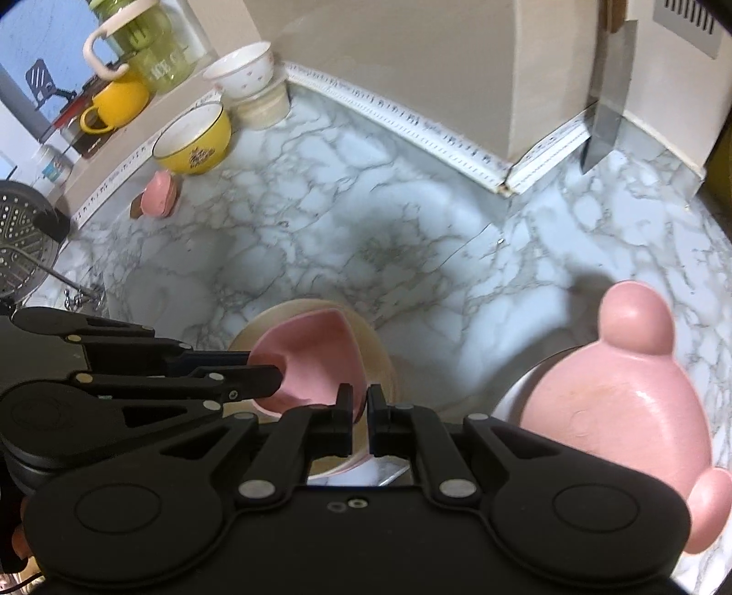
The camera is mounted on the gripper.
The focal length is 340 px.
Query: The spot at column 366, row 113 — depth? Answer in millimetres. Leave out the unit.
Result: 353
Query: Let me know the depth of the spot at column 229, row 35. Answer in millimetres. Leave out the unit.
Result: 401
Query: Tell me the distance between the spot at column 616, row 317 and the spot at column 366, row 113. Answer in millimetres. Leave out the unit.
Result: 336
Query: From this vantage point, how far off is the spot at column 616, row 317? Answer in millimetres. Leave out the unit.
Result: 205
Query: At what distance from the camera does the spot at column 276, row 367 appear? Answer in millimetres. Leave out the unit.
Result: 169
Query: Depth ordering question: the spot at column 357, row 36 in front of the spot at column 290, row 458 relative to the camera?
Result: no
